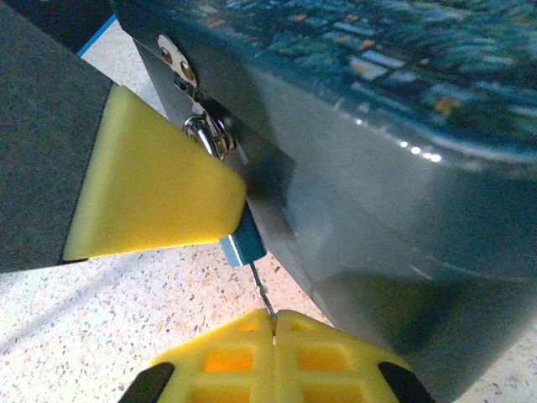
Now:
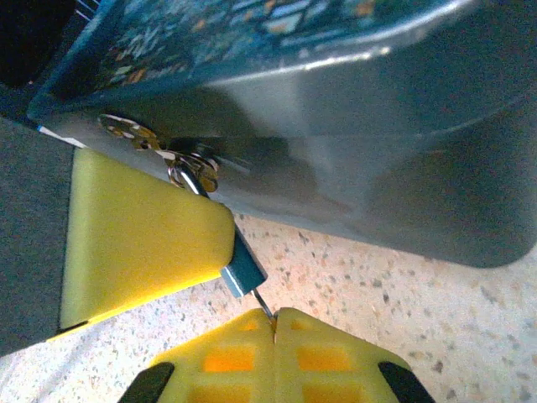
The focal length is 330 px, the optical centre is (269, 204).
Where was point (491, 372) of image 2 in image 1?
out of view
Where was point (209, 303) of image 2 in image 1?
[221, 291]
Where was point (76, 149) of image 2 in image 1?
moved
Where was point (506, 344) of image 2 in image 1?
[490, 389]
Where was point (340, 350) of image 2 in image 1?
on the gripper
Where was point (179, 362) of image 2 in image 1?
on the gripper
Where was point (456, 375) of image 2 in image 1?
out of view
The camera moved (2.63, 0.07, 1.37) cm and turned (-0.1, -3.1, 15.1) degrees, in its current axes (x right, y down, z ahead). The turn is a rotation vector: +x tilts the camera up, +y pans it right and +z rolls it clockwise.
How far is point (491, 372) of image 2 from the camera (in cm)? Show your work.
Match in image 1: out of view, so can't triangulate
Depth by eye ≈ 8.7 cm
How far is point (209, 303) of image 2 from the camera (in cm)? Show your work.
Match in image 1: (221, 291)
Lens distortion: small
With the camera's turn undone = (221, 291) rotated by (0.1, 3.1, -15.1) degrees = (263, 297)
Parallax in x = 263 - 209 = 54 px
Pixels from centre = 263 - 269 = -6 px
Depth = (focal length × move right - pixels from centre × move ahead) / parallax = (330 × 2.63 - (-6) × 1.37) / 54 = (867.9 - (-8.22)) / 54 = 876.12 / 54 = 16.2 cm
